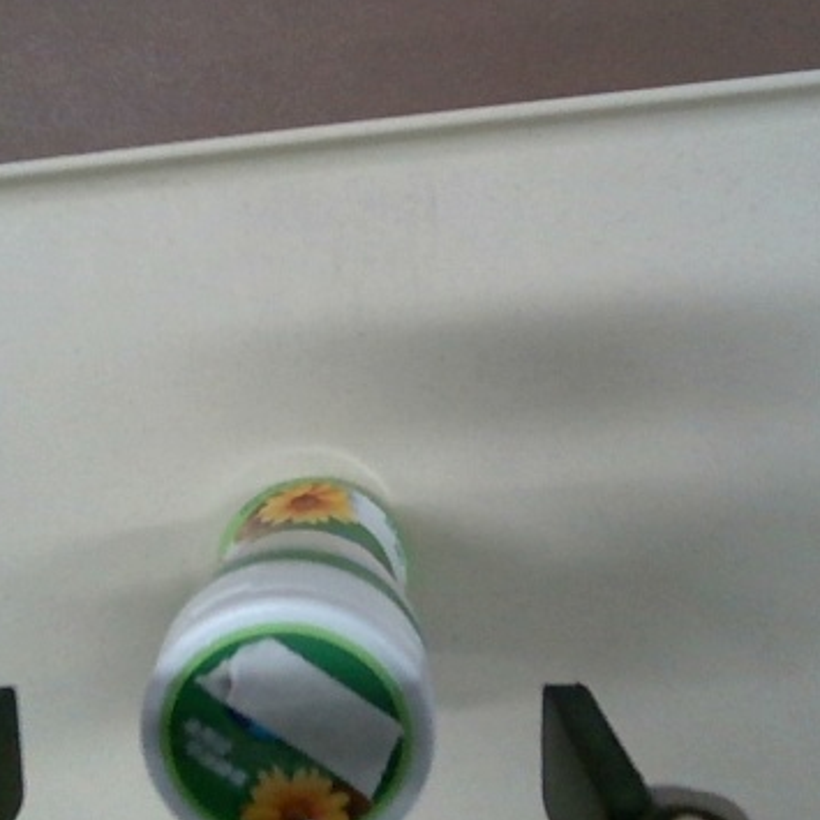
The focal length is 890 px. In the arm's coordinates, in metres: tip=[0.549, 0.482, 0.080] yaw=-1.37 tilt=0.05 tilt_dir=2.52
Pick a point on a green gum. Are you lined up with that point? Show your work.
Green gum: pixel (287, 721)
Where the gripper would land: (285, 692)
Offset right in the picture ≈ 0.000 m
Offset up in the picture ≈ -0.004 m
Picture right, in the arm's axes = (cos(yaw), sin(yaw)) = (cos(-1.37), sin(-1.37)) = (0.199, -0.980)
Picture up, in the arm's axes = (-sin(yaw), cos(yaw)) = (0.980, 0.199)
Move = offset right × picture right + offset up × picture up = 0.000 × (0.199, -0.980) + (-0.004) × (0.980, 0.199) = (-0.004, -0.001) m
Goal = tip + move = (0.549, 0.482) + (-0.004, -0.001) = (0.545, 0.481) m
Distance to move = √((-0.004)² + (-0.001)²) = 0.004 m
Lined up (within 0.02 m)? 0.004 < 0.02, so yes
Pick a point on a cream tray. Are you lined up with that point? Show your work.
Cream tray: pixel (701, 363)
Where the gripper would land: (285, 692)
Offset right in the picture ≈ 0.101 m
Offset up in the picture ≈ 0.044 m
Picture right, in the arm's axes = (cos(yaw), sin(yaw)) = (cos(-1.37), sin(-1.37)) = (0.199, -0.980)
Picture up, in the arm's axes = (-sin(yaw), cos(yaw)) = (0.980, 0.199)
Move = offset right × picture right + offset up × picture up = 0.101 × (0.199, -0.980) + 0.044 × (0.980, 0.199) = (0.063, -0.090) m
Goal = tip + move = (0.549, 0.482) + (0.063, -0.090) = (0.612, 0.392) m
Distance to move = √(0.063² + (-0.090)²) = 0.110 m
Lined up (within 0.02 m)? 0.110 ≥ 0.02, so no
